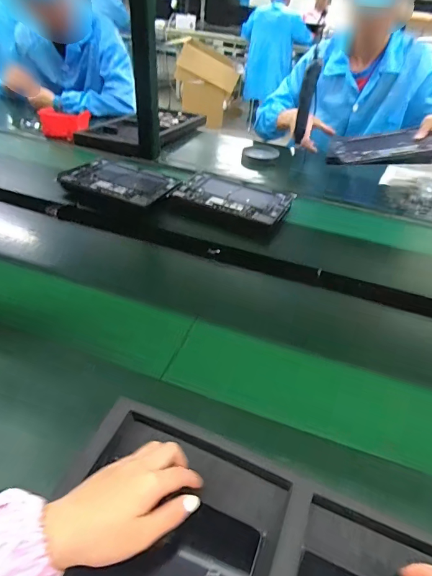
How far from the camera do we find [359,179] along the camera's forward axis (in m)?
1.201

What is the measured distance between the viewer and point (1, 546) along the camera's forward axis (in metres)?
0.243

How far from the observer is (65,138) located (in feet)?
3.441

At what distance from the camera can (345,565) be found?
336mm

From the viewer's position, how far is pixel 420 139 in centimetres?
88.0

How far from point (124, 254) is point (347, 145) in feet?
1.987

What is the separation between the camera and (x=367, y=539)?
0.352 metres

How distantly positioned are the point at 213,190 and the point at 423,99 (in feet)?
2.206

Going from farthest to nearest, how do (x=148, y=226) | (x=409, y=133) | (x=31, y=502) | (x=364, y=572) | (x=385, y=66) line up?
(x=385, y=66) → (x=409, y=133) → (x=148, y=226) → (x=364, y=572) → (x=31, y=502)

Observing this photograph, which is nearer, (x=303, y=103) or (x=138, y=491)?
(x=138, y=491)

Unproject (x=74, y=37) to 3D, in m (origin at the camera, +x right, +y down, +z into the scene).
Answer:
(-0.455, -0.807, 1.186)

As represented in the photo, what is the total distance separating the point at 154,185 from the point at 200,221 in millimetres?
137

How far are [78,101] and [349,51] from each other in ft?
2.758

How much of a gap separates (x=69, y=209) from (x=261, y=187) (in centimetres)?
43.0

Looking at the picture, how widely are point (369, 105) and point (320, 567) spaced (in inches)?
44.69

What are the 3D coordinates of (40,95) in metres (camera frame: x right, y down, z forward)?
(-0.532, -0.585, 1.117)

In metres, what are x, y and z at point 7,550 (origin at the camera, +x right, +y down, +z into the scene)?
(-0.138, 0.174, 0.244)

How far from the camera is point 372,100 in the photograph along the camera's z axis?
106.6 centimetres

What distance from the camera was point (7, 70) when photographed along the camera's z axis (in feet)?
3.864

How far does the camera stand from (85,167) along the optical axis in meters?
0.873

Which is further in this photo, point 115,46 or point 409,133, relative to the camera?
point 115,46

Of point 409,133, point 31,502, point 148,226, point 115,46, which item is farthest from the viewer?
point 115,46
